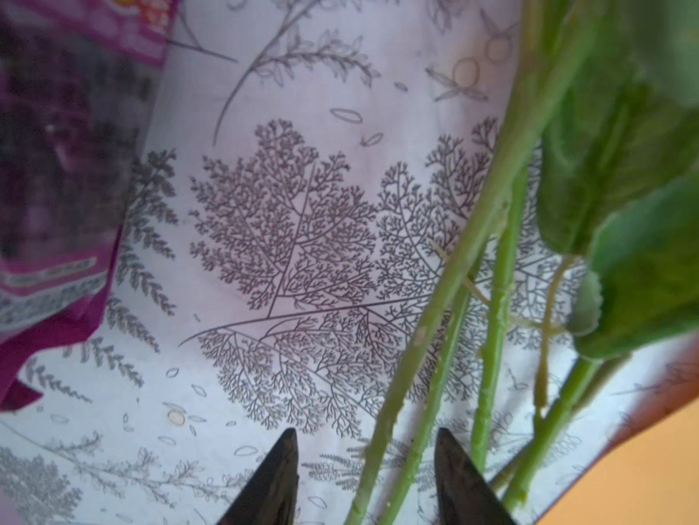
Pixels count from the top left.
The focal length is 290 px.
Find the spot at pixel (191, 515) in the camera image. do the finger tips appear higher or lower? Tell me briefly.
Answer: The finger tips are higher in the camera image.
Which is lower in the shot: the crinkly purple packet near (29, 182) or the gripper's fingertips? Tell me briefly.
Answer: In the shot, the gripper's fingertips appear lower than the crinkly purple packet near (29, 182).
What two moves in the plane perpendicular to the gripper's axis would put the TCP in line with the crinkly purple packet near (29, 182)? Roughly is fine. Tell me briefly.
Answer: You'd move 0.07m left and 0.08m up.
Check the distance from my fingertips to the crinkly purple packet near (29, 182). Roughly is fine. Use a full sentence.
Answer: The straight-line distance between the gripper tips and the crinkly purple packet near (29, 182) is 0.11m.
